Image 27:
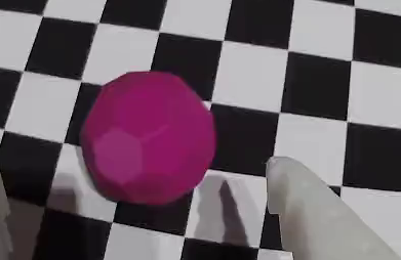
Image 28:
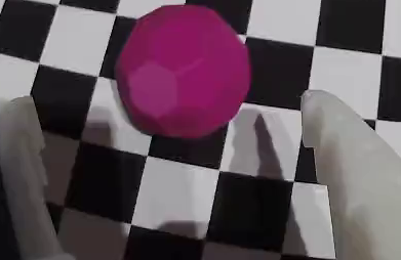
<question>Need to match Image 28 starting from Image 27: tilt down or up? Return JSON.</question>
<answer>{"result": "down"}</answer>
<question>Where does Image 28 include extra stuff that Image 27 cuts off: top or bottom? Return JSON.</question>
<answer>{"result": "bottom"}</answer>
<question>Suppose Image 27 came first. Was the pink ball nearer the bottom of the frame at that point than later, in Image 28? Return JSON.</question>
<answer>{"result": "yes"}</answer>
